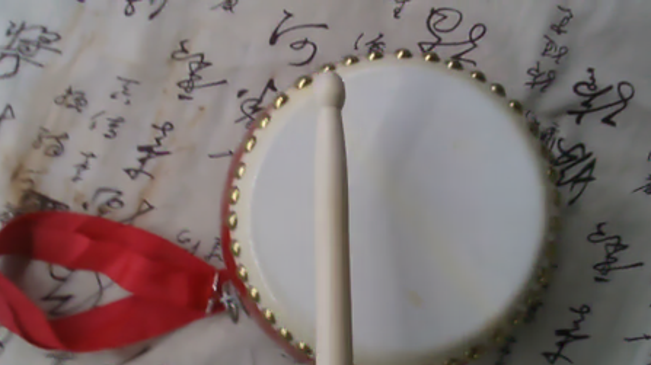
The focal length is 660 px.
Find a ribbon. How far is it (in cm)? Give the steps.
Pixel: (77, 240)
Edge pixels: (96, 349), (110, 221)
Apparent size = √((110 − 96)² + (349 − 221)²) = 129 px
Real size ≈ 8.1 cm
Depth = focal length × real size / apparent size = 660 × 8.1 / 129 = 41.4 cm
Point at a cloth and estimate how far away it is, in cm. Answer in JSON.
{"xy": [66, 103], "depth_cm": 42.8}
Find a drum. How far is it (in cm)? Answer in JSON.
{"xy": [453, 198], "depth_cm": 31.8}
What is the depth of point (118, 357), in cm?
42.1
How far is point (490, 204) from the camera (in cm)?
31.9
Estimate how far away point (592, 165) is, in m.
0.436
